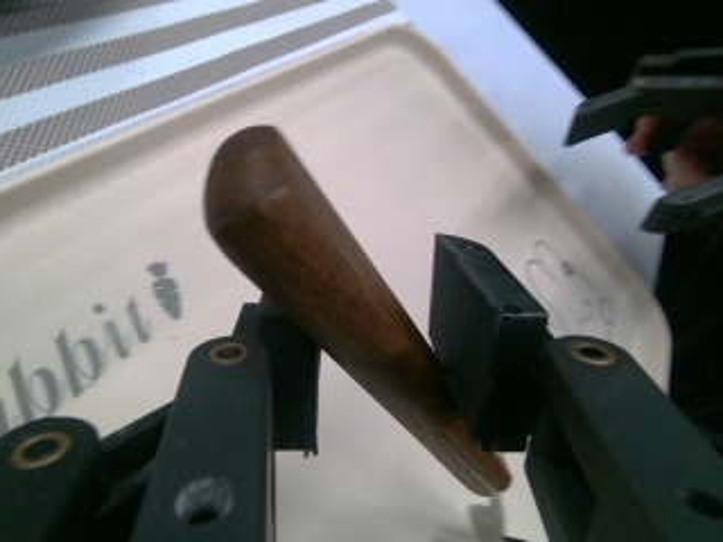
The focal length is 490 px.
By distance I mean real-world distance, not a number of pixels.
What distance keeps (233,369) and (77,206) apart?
113 mm

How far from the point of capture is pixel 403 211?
245mm

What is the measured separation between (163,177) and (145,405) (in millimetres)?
81

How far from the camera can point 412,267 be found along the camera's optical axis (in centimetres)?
23.1

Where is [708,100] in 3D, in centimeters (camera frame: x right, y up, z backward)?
(18.8, 9.3, -27.9)

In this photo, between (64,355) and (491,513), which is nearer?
(64,355)

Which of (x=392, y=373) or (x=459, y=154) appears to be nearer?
(x=392, y=373)

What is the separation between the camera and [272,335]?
8.2cm

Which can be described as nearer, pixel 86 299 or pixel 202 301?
pixel 86 299

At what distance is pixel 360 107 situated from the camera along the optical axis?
0.264m

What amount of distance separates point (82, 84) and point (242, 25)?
0.319ft

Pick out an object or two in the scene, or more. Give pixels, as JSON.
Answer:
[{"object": "brown wooden handle", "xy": [301, 238]}]

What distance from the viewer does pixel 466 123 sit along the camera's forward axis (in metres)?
0.324

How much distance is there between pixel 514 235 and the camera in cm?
29.6

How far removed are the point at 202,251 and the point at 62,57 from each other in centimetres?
9.1

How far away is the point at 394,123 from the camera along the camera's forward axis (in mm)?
276

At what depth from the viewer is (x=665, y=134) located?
0.308m

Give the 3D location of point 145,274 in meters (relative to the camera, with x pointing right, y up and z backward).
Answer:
(-0.070, -0.001, -0.153)
